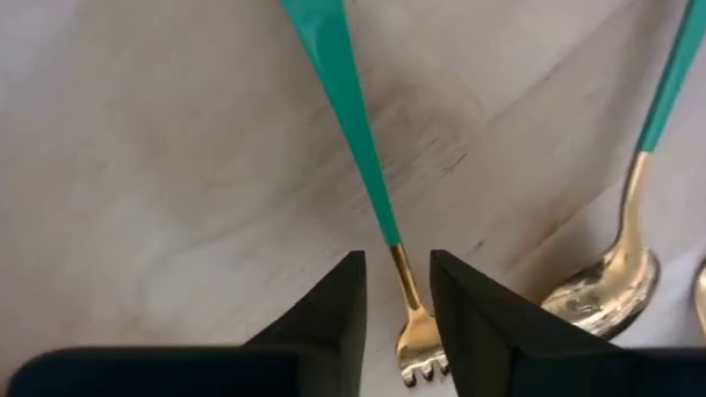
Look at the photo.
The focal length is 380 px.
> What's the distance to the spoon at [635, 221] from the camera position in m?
Roughly 0.124 m
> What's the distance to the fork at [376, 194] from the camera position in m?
Roughly 0.107 m
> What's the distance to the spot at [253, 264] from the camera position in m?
Roughly 0.116 m
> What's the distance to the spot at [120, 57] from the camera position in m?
Roughly 0.090 m
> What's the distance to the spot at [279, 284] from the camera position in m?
Roughly 0.120 m
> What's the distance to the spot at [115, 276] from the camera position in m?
Roughly 0.112 m
